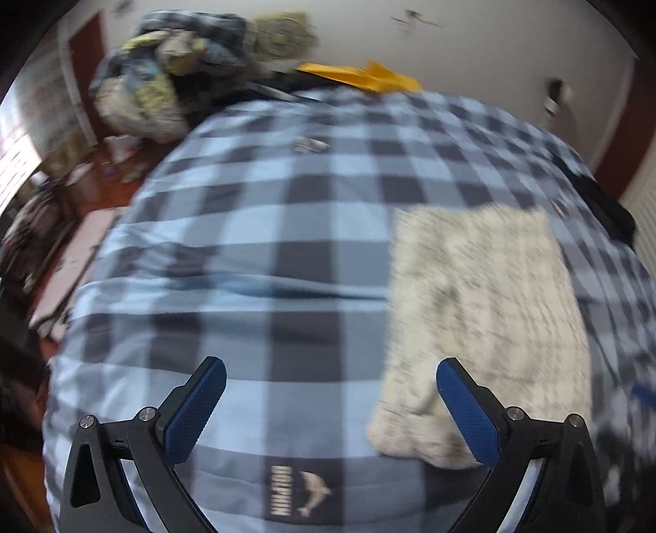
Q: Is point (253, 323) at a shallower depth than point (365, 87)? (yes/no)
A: yes
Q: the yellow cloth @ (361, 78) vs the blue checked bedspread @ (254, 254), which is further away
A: the yellow cloth
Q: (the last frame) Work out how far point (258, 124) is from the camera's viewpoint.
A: 51.4 cm
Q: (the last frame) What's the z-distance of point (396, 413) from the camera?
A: 19.2 cm
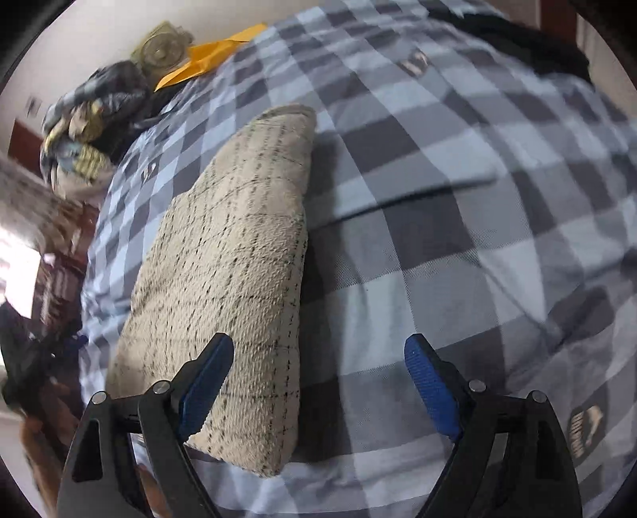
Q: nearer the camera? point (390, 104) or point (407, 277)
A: point (407, 277)
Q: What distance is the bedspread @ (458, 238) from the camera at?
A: 14.2 cm
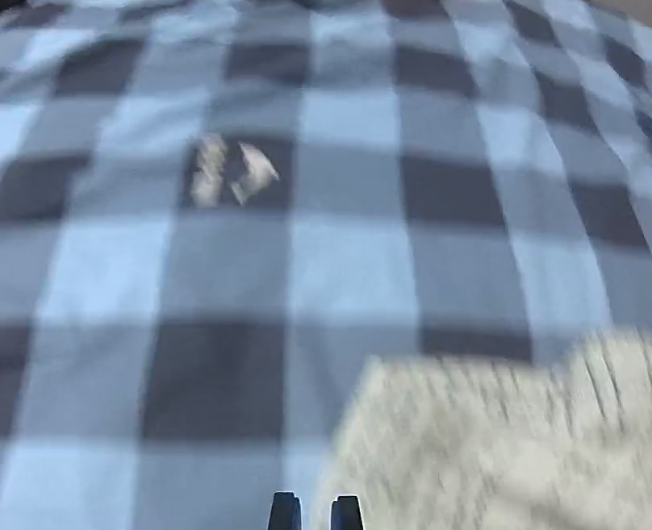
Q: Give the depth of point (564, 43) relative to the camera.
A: 49.4 cm
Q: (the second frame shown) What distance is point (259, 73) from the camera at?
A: 34.6 cm
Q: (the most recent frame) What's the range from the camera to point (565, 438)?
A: 23.1 cm
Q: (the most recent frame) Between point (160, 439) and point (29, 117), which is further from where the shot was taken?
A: point (29, 117)
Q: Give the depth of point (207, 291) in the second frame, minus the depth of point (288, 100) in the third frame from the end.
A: -45.1 cm
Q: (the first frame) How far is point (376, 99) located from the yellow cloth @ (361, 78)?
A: 12.6 cm
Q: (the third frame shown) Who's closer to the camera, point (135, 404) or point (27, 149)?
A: point (135, 404)
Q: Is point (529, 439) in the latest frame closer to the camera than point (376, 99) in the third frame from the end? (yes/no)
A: yes
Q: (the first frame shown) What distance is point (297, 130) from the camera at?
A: 48.2 cm
